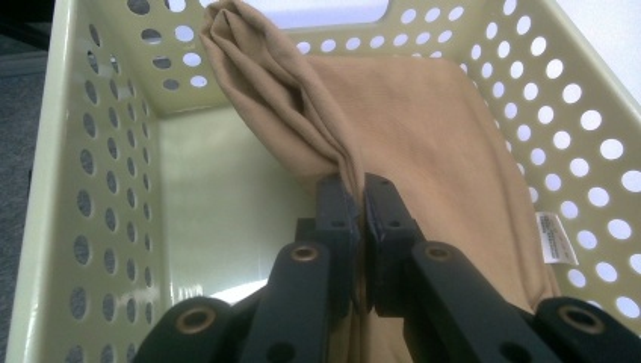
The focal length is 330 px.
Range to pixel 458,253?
Approx. 71 mm.
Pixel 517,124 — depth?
Approx. 176 mm.
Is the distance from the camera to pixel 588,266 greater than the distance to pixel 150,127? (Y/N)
N.
